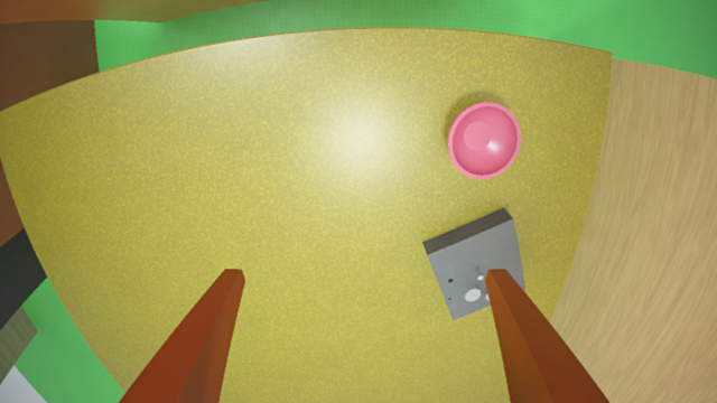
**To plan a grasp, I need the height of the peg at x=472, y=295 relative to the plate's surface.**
13 mm.

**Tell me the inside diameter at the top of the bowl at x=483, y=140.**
85 mm.

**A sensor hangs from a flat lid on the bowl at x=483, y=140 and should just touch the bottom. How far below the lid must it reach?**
28 mm.

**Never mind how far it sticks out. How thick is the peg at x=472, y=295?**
24 mm.

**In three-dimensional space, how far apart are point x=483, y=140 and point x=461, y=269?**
179 mm.

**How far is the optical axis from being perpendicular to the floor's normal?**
64 degrees.

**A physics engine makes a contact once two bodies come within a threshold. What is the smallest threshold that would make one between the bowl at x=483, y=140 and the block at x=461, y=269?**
69 mm.

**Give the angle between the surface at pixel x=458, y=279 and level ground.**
1 degree.

